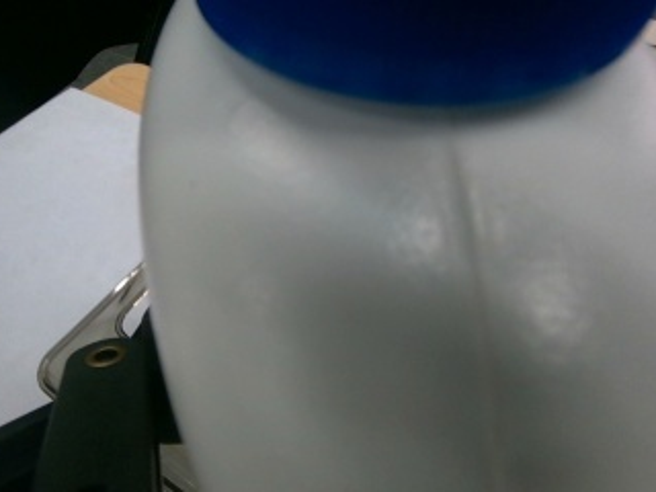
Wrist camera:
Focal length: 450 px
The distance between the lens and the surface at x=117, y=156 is 350mm.
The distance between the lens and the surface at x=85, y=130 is 368mm.
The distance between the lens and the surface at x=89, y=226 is 309mm.
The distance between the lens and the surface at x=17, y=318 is 264mm.
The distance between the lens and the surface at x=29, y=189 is 327mm.
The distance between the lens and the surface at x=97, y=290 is 278mm.
